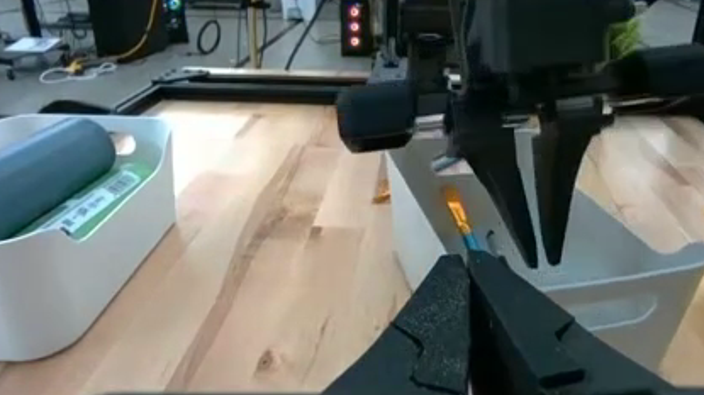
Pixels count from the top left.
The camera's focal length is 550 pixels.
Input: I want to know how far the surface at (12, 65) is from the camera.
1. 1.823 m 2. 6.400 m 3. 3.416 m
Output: 3
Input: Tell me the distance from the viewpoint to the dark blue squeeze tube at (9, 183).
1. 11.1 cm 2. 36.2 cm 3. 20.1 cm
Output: 2
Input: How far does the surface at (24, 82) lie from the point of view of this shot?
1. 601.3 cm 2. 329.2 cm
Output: 2
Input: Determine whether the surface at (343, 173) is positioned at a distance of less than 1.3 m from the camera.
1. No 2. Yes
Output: 2
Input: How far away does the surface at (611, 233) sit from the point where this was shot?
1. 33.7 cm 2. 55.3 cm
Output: 1
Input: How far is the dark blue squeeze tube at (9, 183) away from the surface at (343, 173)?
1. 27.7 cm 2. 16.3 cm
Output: 1
